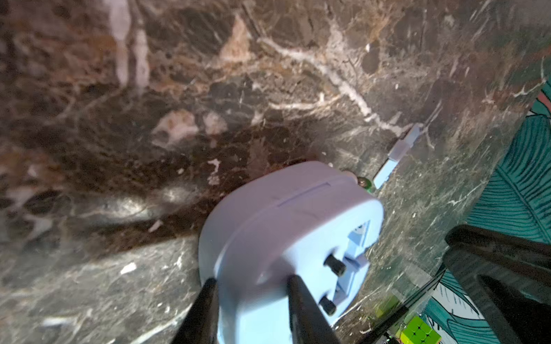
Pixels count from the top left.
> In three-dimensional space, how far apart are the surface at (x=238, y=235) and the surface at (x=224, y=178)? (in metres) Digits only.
0.025
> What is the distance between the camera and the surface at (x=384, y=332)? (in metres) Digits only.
0.457
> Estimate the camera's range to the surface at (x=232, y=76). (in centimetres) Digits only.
8.7
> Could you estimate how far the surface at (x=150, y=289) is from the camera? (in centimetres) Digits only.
10.7
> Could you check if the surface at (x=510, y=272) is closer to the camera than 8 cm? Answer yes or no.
no
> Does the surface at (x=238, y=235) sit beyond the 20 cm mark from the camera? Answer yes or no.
no
